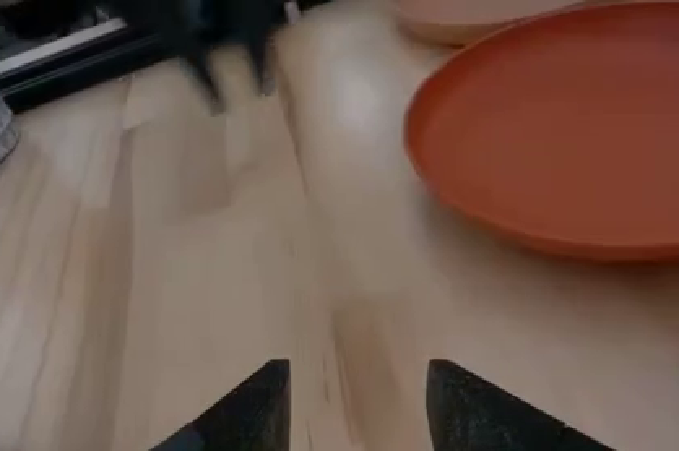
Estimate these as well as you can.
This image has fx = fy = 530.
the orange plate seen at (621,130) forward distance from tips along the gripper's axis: 19.4 centimetres.
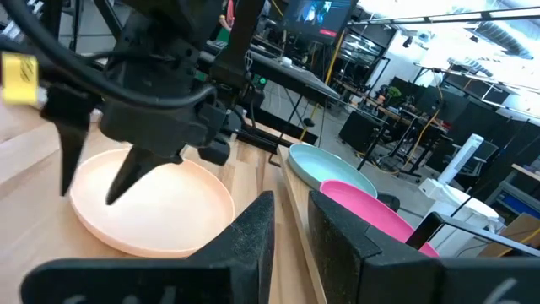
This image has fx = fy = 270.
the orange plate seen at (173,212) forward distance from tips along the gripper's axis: 19.4 centimetres.
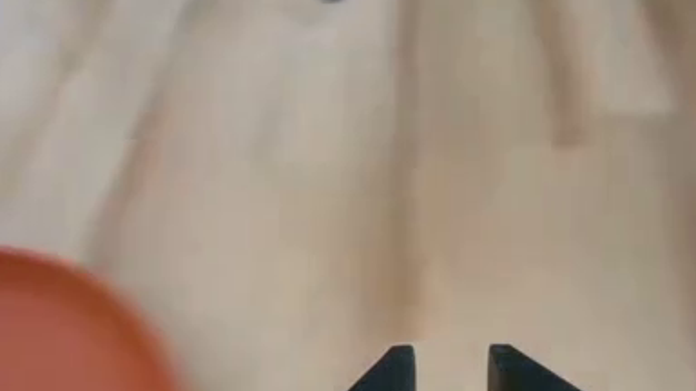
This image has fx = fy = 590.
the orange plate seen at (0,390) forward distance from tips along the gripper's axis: 8.3 centimetres.
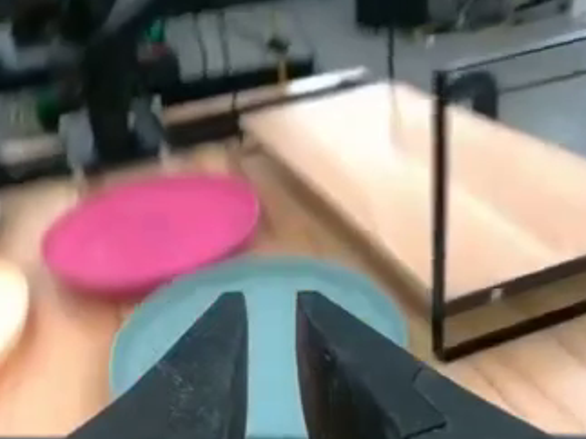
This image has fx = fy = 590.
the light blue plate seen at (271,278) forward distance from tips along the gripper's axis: 32.0 centimetres.
